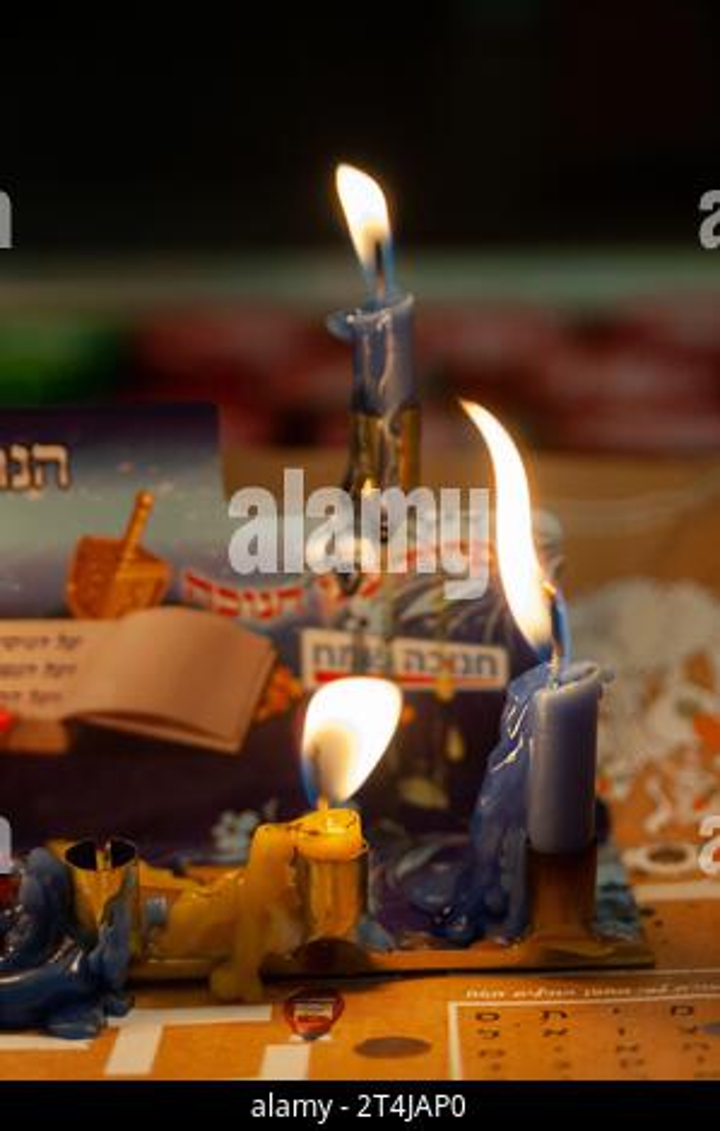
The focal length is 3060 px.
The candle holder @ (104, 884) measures 10 mm across.
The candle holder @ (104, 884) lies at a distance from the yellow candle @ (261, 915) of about 25 mm.
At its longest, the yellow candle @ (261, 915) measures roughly 28 mm.
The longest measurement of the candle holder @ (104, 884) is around 18 mm.
